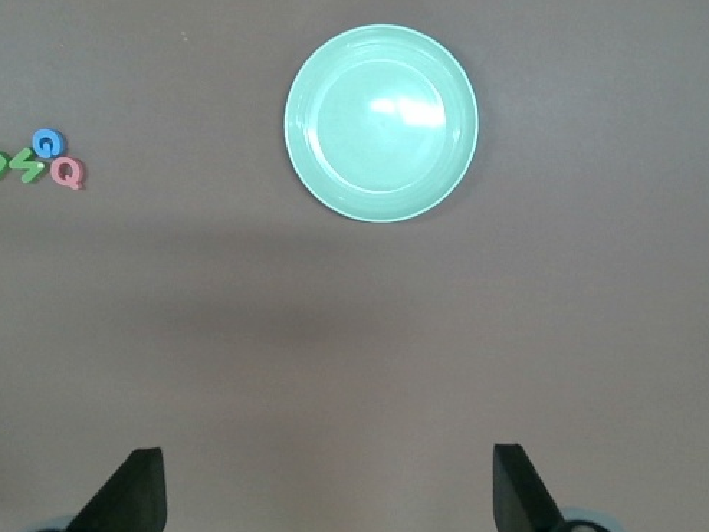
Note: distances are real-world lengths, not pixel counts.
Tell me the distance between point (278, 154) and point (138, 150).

That's roughly 15.5 cm.

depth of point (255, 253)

Maybe 62.4 cm.

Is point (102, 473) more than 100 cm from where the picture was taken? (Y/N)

N.

